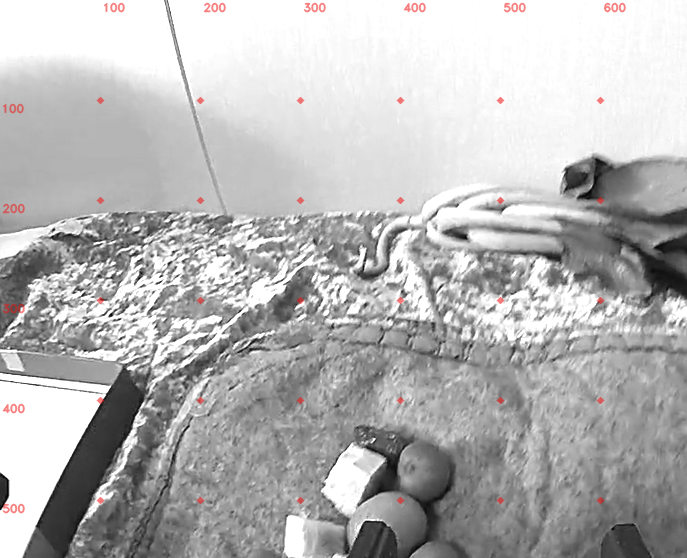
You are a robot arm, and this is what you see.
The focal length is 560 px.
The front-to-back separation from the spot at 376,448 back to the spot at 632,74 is 5 centimetres.
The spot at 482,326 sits 31 centimetres from the camera.
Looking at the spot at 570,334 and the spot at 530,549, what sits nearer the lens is the spot at 530,549.
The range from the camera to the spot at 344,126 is 40 centimetres.
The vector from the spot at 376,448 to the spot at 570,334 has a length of 12 centimetres.
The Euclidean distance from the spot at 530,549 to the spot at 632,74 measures 28 centimetres.
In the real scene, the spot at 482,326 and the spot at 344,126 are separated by 19 centimetres, point to point.
